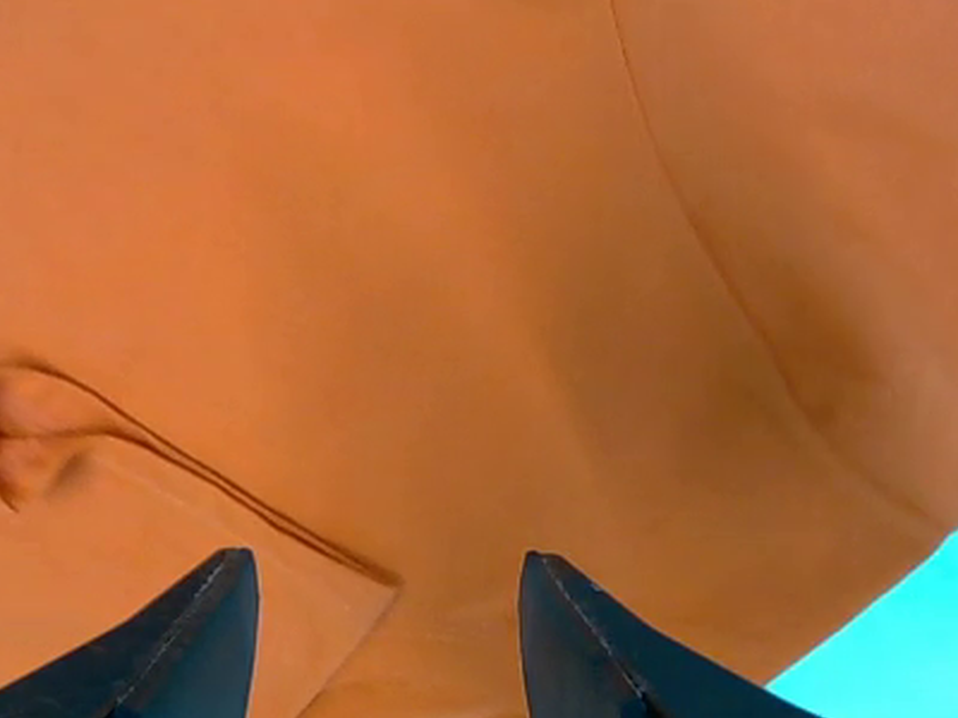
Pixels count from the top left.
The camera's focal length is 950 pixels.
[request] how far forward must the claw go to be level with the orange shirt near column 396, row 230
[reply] Close to 11.0 cm.
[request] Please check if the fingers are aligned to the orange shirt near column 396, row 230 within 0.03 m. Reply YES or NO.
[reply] YES
